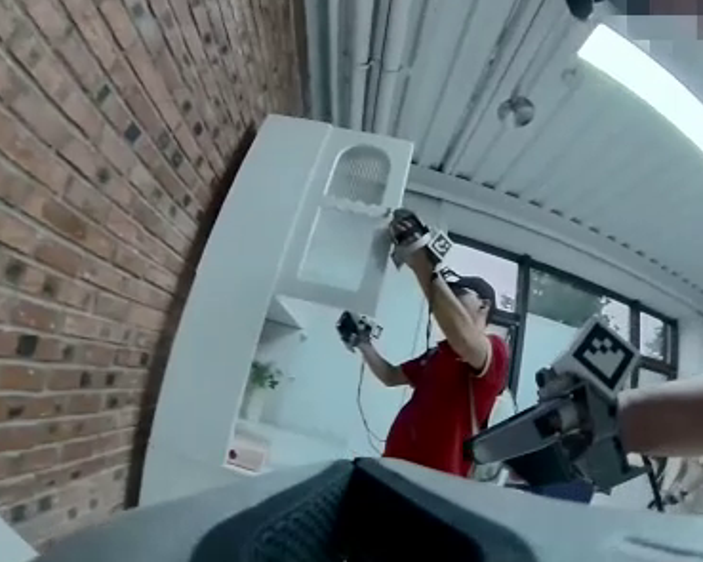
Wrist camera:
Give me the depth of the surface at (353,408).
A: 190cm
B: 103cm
A
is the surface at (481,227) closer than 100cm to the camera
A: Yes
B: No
B
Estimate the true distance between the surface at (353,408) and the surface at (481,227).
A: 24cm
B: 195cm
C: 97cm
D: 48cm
B
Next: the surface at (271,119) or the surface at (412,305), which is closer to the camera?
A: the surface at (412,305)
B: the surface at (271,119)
B
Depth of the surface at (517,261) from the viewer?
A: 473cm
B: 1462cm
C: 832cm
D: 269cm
D
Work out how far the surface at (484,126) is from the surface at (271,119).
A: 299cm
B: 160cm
B
